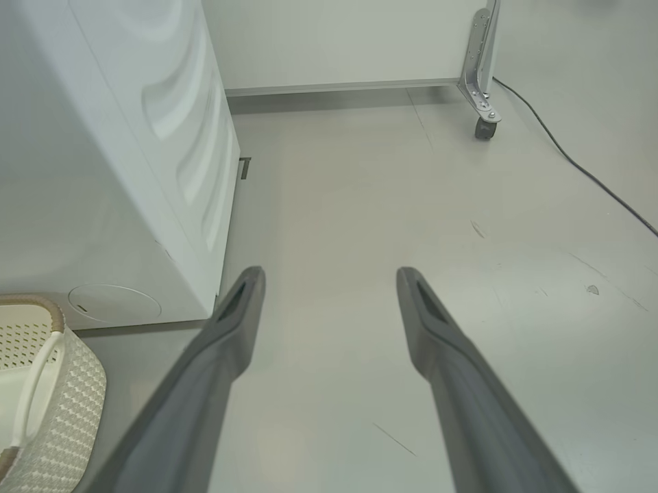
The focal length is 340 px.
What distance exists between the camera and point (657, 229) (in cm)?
62.7

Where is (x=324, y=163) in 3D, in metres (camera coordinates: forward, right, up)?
(0.812, -0.015, 0.196)

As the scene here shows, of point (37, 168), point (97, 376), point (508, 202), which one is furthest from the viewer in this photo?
point (508, 202)

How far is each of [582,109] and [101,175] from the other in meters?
1.140

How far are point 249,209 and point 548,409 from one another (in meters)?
0.607

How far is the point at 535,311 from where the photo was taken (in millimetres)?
525

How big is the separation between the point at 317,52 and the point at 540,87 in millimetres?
684

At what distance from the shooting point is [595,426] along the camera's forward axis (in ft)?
1.332

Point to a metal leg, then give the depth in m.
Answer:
[483,126], 0.820 m

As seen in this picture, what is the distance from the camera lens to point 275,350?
1.600ft

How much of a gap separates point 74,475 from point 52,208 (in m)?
0.303

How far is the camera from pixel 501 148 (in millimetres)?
827

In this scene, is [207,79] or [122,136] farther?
[207,79]

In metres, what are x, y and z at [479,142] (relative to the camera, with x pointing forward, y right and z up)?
(0.847, 0.361, 0.251)

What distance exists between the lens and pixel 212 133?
0.597 meters

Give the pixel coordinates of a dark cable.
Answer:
[632,211]

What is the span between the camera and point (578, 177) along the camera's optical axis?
2.440 feet

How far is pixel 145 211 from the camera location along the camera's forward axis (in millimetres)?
328

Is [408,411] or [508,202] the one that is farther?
[508,202]
